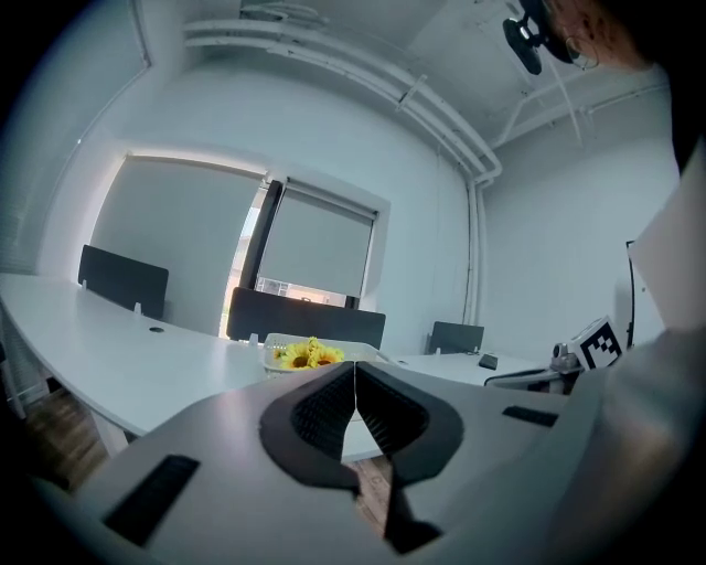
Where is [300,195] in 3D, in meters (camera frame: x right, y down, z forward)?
(-0.358, -0.588, 1.035)

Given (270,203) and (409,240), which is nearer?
(270,203)

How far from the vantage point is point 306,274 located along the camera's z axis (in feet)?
3.419

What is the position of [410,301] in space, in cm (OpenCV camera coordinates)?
(40.6, 14.0, 113.7)

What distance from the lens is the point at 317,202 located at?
108.3cm

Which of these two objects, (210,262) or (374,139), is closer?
(210,262)

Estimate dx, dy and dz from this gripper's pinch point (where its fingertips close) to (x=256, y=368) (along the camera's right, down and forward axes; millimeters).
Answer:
(-341, 243, 380)

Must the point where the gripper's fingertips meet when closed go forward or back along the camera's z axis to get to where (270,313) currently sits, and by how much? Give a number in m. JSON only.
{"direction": "forward", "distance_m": 0.591}

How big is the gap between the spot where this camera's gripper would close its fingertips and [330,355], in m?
0.303

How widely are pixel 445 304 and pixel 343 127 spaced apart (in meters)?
1.637

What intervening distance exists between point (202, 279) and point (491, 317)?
2.362 m

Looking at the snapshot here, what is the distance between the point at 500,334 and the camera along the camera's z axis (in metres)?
1.282

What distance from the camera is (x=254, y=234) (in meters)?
0.935

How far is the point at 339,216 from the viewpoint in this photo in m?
1.149

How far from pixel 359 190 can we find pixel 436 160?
1134 millimetres

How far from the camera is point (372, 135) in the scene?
3.578 feet

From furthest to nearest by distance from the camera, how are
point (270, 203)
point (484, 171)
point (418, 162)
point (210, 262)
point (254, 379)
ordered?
point (484, 171) → point (418, 162) → point (270, 203) → point (210, 262) → point (254, 379)

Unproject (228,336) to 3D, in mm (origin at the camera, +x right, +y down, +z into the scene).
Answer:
(-557, 242, 627)

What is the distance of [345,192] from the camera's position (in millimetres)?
1071

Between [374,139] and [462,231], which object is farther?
[462,231]

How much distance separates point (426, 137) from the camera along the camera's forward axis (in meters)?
1.383

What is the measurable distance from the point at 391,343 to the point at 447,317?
647 millimetres

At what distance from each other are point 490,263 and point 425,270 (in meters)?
0.993

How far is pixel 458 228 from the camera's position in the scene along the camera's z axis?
1.471m

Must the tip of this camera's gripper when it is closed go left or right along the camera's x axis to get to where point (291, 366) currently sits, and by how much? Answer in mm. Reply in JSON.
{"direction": "left", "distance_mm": 143}

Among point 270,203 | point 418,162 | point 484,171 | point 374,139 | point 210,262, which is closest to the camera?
point 210,262

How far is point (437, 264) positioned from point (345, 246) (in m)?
0.762
